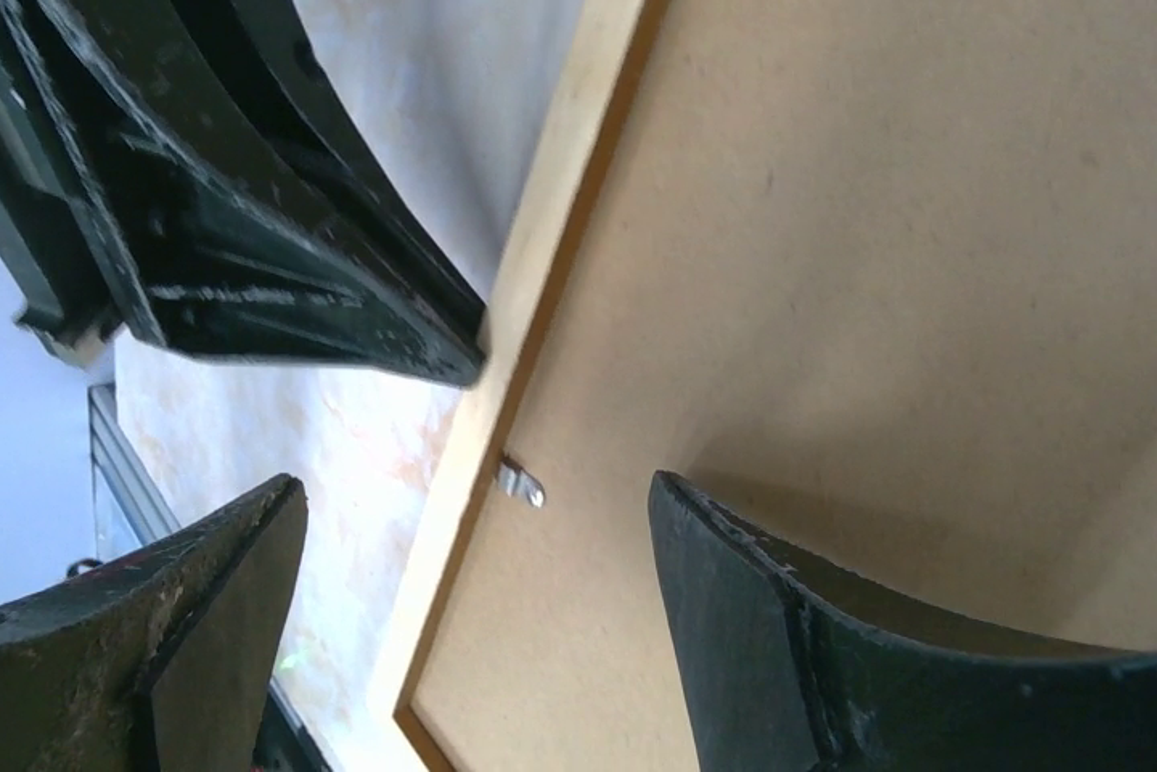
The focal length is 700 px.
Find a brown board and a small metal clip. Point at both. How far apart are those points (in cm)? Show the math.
Brown board: pixel (866, 322), depth ≈ 11.9 cm
Small metal clip: pixel (521, 486), depth ≈ 19.0 cm
Difference in the image plane ≈ 6.8 cm
Depth difference = 19.0 - 11.9 = 7.1 cm
Distance = sqrt(difference in the image plane^2 + depth difference^2) = sqrt(6.8^2 + 7.1^2) = 9.8 cm
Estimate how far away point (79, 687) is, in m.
0.067
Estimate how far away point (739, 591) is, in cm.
9.7
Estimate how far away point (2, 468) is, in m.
0.562
